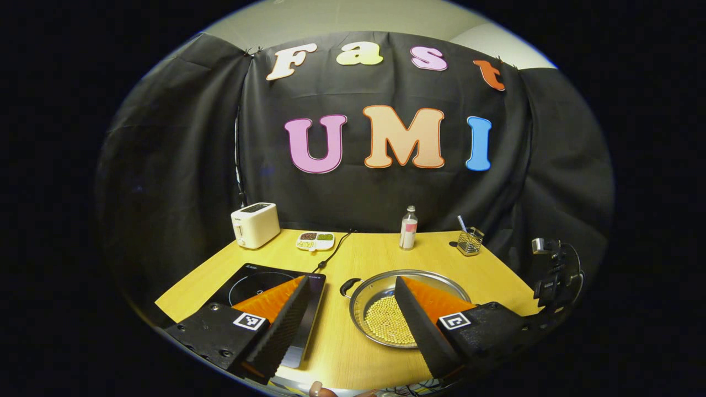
Query: Work out whether the spot at (306, 93) or the spot at (233, 185) is the more distant one.
Result: The spot at (233, 185)
Query: What's the camera's distance to the spot at (400, 118) (centimeters)?
Result: 61.5 centimeters
Query: The spot at (440, 90) nearer to the lens than the spot at (472, 205)? Write 1 for yes and 0 for no.
Result: 1
Query: Camera distance of the spot at (395, 246) (centimeters)?
Result: 68.0 centimeters
Query: what is distance of the spot at (267, 226) to the camera
Use centimeters.
Result: 69.7 centimeters
